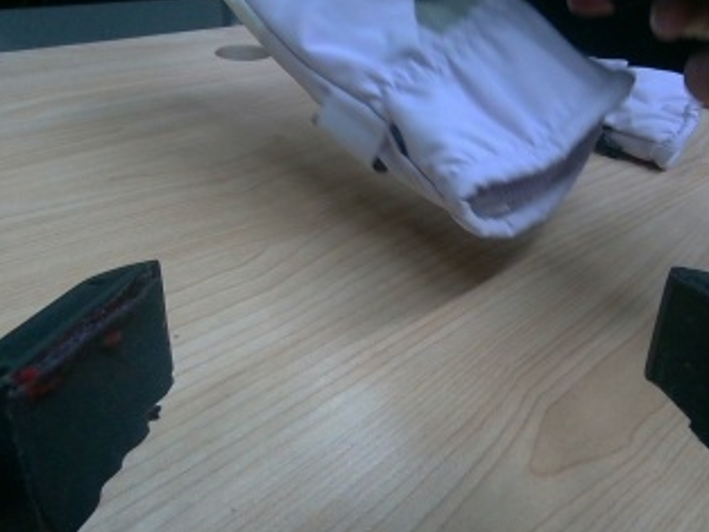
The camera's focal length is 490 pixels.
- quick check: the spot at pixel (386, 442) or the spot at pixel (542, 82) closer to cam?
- The spot at pixel (386, 442), it seems.
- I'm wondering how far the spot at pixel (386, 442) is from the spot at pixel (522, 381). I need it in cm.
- 5.2 centimeters
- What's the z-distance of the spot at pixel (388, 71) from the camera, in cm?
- Looks like 17.1 centimeters.
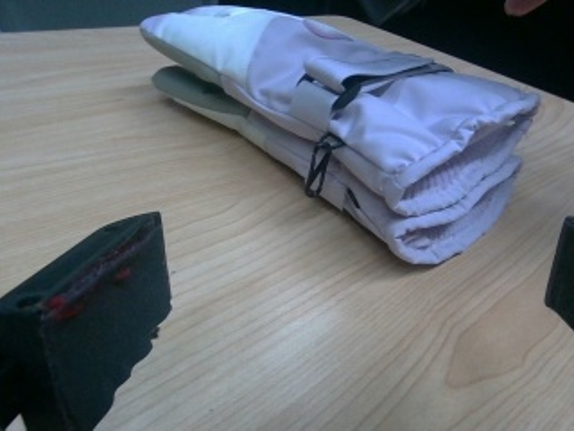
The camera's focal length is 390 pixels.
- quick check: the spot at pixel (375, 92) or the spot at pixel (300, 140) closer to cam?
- The spot at pixel (375, 92), it seems.
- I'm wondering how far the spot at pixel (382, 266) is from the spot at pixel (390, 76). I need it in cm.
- 8.8 centimeters
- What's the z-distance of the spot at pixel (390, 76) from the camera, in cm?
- Looks like 17.5 centimeters.
